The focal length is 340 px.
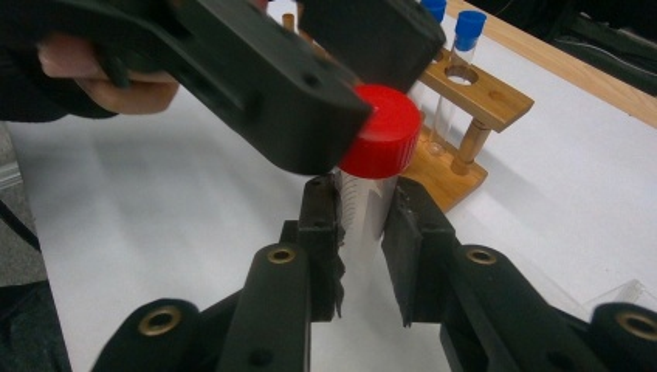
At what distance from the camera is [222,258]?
8.96 inches

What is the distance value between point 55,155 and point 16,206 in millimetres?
1019

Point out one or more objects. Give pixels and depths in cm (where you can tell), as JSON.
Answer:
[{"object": "clear tube", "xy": [361, 213]}, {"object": "red cap", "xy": [380, 132], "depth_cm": 6.1}]

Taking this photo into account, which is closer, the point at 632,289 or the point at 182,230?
the point at 632,289

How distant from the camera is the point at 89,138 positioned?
0.29m

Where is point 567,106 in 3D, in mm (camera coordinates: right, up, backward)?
(248, 82, -345)

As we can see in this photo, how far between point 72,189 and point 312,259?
0.26 m

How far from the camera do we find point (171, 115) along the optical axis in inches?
12.22

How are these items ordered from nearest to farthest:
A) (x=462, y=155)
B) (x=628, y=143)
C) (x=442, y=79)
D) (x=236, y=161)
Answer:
(x=442, y=79)
(x=462, y=155)
(x=236, y=161)
(x=628, y=143)

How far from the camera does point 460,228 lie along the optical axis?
9.87 inches

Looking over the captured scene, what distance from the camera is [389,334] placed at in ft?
0.67

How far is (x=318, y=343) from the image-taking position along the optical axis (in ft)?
0.65

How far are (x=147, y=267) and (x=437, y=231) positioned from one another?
0.21 m

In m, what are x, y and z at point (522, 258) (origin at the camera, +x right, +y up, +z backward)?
(0.138, -0.052, -0.238)

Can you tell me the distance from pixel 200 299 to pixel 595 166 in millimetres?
340

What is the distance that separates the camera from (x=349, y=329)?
203 mm

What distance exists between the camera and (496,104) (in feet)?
0.68
